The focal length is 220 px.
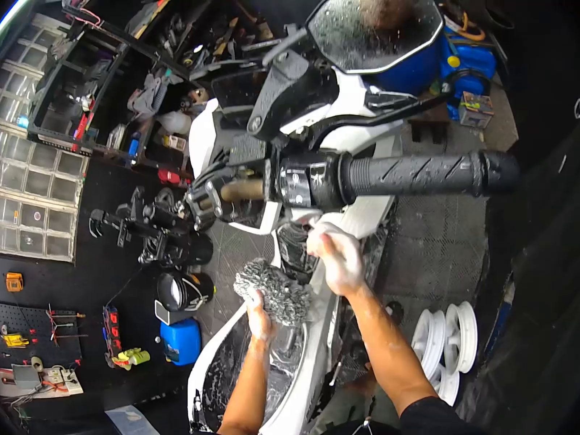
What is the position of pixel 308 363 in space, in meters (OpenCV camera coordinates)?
(0.063, 0.471, 0.608)

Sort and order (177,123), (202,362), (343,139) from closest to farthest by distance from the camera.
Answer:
(343,139), (202,362), (177,123)

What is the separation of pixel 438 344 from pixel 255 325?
0.838 m

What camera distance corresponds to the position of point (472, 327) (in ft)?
2.133

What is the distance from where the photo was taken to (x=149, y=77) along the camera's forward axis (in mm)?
1082

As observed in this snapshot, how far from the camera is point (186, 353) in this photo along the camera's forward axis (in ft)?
5.274

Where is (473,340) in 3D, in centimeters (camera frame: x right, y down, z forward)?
(80.6, 53.7, 61.1)

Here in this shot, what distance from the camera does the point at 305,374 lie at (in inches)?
23.16

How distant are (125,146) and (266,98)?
5.061 ft

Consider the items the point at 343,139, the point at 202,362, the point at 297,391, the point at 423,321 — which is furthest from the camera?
the point at 423,321

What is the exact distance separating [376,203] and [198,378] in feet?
2.957

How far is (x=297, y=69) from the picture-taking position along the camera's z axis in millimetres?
148

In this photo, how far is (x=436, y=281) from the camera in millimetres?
1044

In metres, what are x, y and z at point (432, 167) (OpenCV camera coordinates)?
(0.101, -0.035, 0.132)

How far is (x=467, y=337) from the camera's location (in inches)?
25.02

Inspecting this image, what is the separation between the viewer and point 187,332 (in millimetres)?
1580

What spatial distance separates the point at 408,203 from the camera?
3.733 ft

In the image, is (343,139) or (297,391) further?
(297,391)

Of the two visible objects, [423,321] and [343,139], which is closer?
[343,139]

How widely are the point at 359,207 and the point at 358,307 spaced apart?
30.9 cm

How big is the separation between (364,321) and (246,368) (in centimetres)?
29.5

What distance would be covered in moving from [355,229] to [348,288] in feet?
1.000

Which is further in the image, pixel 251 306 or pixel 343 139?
pixel 251 306
